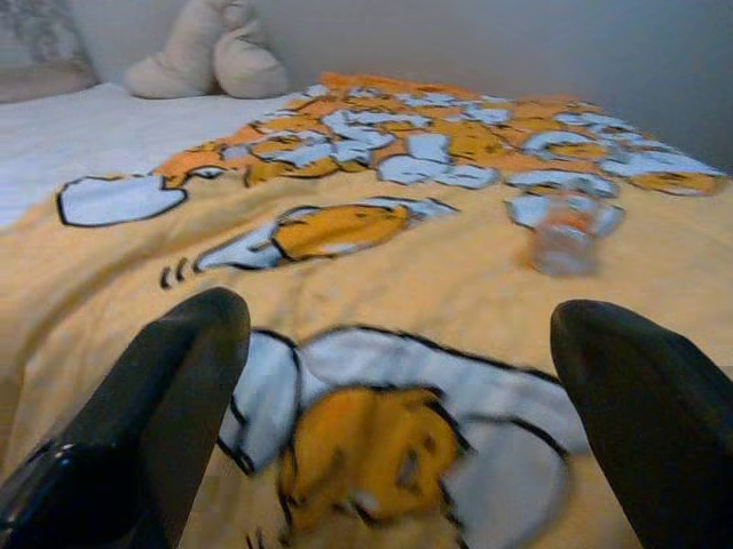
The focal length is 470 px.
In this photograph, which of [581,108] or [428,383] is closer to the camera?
[428,383]

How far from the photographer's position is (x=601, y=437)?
85mm

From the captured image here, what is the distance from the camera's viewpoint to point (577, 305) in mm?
98

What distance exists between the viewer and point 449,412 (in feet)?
1.110

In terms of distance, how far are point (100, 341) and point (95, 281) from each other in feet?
0.212

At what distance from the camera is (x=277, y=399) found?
34.6 cm

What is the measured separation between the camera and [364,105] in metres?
1.160

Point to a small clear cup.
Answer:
[564,240]

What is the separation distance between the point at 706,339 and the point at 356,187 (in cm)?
40.9

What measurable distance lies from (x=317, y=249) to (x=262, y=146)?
42.4cm

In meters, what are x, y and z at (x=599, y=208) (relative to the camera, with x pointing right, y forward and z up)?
(0.273, 0.544, 0.074)

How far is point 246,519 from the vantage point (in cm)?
35.3

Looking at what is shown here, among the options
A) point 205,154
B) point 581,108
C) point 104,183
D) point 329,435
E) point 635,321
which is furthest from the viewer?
point 581,108

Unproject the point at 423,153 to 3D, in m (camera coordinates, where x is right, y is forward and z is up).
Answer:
(0.092, 0.764, 0.194)

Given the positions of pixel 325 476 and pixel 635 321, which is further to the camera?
pixel 325 476

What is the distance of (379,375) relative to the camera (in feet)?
1.136

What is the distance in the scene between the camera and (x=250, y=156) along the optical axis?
29.16 inches

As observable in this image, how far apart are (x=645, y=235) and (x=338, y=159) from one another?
423 mm
